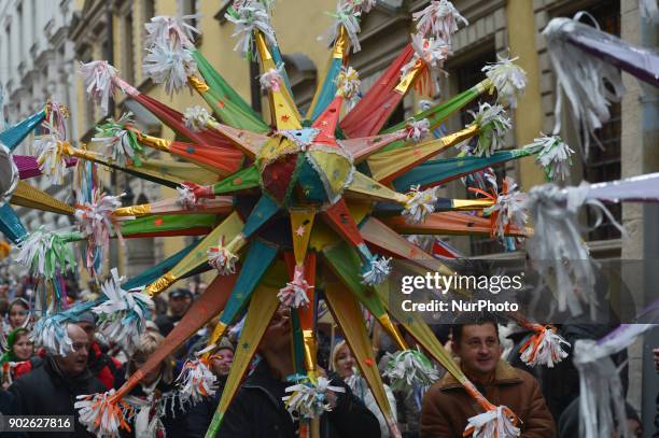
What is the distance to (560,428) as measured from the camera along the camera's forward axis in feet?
14.9

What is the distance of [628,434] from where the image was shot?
269 cm

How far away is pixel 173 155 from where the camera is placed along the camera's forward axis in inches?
191

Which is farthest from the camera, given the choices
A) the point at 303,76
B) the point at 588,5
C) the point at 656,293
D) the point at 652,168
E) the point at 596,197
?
the point at 303,76

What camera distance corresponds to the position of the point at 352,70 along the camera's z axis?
4840mm

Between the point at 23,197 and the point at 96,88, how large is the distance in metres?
0.52

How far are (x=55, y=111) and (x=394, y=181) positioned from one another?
150 centimetres

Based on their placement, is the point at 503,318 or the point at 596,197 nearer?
the point at 596,197

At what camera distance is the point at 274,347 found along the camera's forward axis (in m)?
4.73

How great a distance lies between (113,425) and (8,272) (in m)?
26.8

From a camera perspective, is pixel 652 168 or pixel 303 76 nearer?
pixel 652 168

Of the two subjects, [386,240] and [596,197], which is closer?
[596,197]

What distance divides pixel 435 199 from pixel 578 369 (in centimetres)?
189

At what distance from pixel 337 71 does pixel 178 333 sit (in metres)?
1.30

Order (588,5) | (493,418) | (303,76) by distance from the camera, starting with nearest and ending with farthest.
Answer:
1. (493,418)
2. (588,5)
3. (303,76)

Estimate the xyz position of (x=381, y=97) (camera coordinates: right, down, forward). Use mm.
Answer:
(217, -507, 4836)

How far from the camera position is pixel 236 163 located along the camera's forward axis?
4.67 metres

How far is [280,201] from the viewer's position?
4.52 metres

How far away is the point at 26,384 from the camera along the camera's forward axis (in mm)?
5680

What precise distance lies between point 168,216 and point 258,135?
0.50 meters

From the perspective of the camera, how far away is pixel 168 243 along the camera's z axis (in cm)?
2208

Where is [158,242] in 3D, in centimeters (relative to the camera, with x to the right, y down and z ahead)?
(-340, 47, 2314)

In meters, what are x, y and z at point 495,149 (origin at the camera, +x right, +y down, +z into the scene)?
(0.67, -0.28, 4.64)
